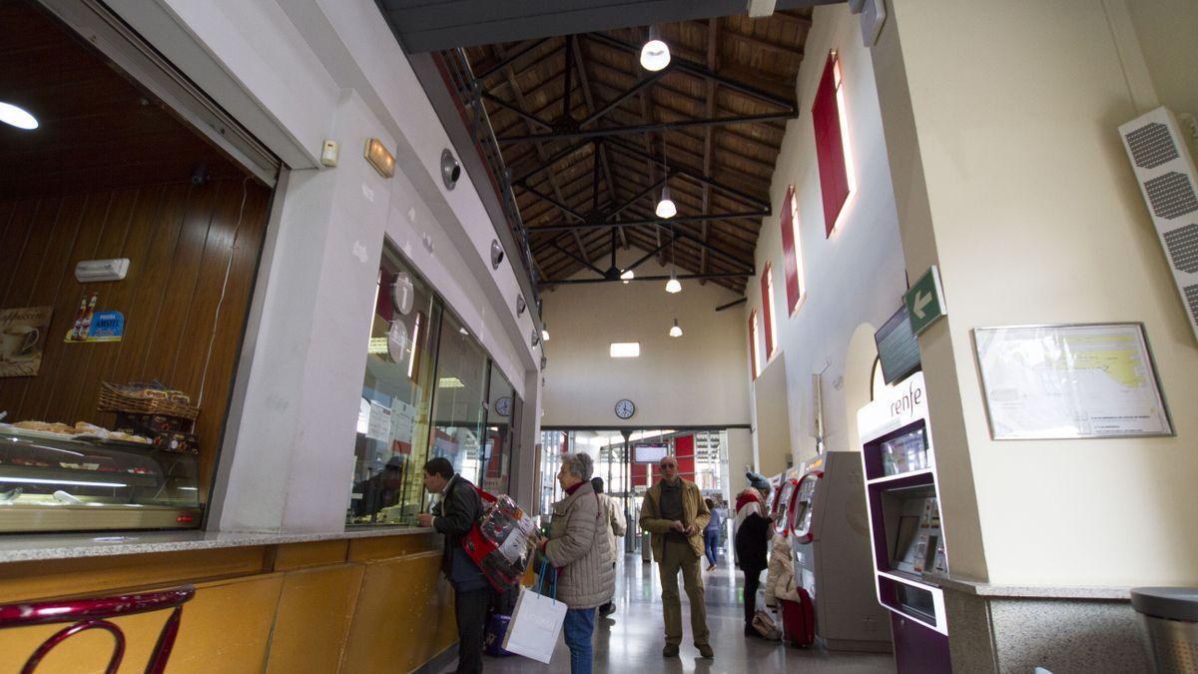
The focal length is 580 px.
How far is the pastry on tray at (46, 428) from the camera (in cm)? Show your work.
Edges: (14, 423), (74, 430)
Actual size ≈ 23.5 cm
Apparent size = √((74 − 14)² + (430 − 423)²) = 60 px
Depth = focal length × actual size ÷ apparent size = 580 × 23.5 ÷ 60 = 227.2 cm
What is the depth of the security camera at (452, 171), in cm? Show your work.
Edges: (449, 149), (449, 190)
Actual size ≈ 31.2 cm
Apparent size = 190 − 149 = 41 px
Depth = focal length × actual size ÷ apparent size = 580 × 31.2 ÷ 41 = 441.4 cm
